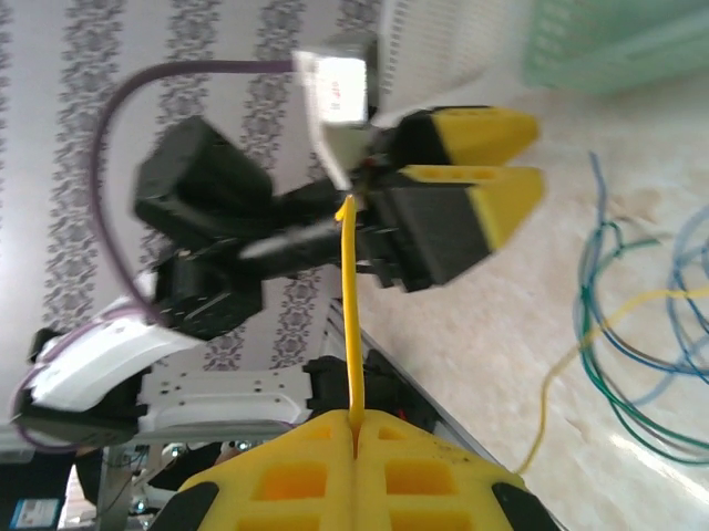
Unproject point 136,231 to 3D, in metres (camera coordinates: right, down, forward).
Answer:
(-0.372, -0.066, 0.740)

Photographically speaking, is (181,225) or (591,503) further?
(591,503)

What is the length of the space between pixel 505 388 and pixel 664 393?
157mm

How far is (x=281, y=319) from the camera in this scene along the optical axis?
0.88 m

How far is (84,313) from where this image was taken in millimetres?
743

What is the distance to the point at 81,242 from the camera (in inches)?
28.07

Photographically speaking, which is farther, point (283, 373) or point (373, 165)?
point (283, 373)

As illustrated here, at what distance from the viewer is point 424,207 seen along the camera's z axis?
0.20 m

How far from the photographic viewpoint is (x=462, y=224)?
199 mm

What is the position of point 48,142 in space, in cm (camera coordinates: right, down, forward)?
(-46.9, -19.6, 65.9)

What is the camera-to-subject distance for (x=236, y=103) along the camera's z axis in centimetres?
74.7

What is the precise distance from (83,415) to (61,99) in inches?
19.58

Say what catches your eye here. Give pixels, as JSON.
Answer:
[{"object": "yellow cable", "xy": [350, 310]}]

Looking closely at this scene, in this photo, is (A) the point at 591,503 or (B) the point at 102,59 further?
(B) the point at 102,59

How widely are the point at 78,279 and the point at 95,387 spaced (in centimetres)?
41.5

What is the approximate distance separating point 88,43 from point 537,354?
749mm

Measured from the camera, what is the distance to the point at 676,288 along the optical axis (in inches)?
12.30

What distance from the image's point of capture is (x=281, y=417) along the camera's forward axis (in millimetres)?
535
